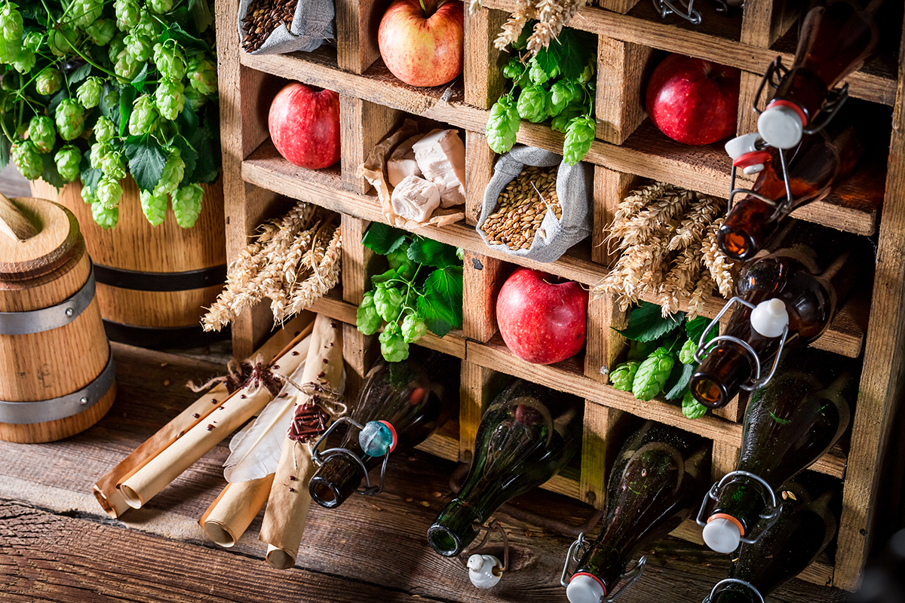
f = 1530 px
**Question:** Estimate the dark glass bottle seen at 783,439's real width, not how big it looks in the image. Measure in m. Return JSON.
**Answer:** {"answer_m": 0.06}

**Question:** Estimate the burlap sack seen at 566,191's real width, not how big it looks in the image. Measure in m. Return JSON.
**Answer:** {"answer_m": 0.09}

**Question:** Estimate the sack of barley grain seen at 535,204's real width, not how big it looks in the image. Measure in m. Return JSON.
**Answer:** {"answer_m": 0.09}

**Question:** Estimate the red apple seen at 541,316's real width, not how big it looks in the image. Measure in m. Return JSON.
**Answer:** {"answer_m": 0.08}

